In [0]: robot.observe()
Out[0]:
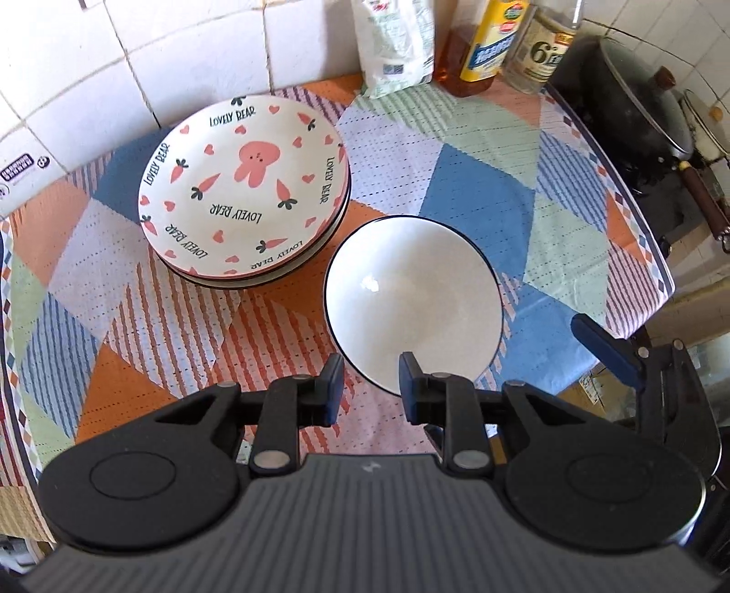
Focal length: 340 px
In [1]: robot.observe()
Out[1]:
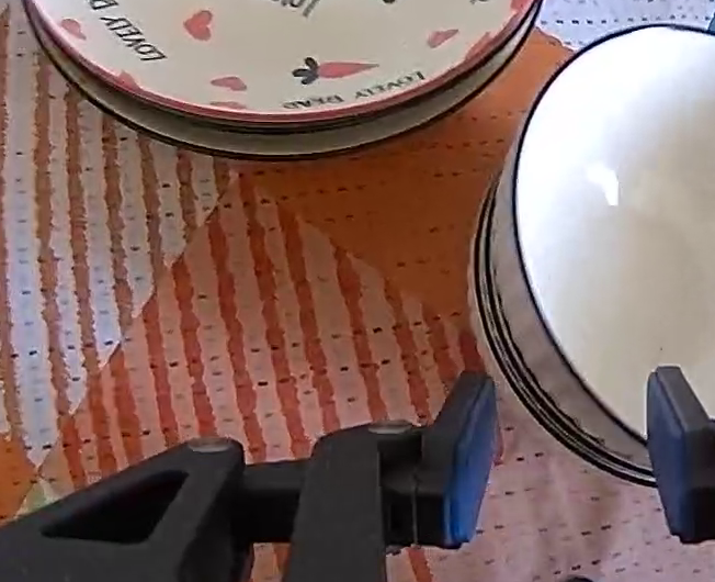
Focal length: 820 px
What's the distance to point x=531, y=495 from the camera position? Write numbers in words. twenty-seven centimetres
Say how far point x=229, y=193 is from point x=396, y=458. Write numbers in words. twenty-one centimetres
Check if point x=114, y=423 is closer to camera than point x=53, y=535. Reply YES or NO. NO
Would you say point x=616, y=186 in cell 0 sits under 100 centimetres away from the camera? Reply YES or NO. YES
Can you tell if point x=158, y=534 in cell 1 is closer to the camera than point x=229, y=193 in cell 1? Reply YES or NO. YES
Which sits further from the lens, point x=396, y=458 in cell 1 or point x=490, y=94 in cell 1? point x=490, y=94 in cell 1
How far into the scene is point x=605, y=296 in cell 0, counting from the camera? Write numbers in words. thirty-six centimetres
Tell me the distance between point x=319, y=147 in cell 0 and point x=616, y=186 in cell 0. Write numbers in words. forty-five centimetres
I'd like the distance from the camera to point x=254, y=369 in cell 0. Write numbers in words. thirty centimetres
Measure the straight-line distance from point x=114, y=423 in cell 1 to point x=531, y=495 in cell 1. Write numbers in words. fourteen centimetres
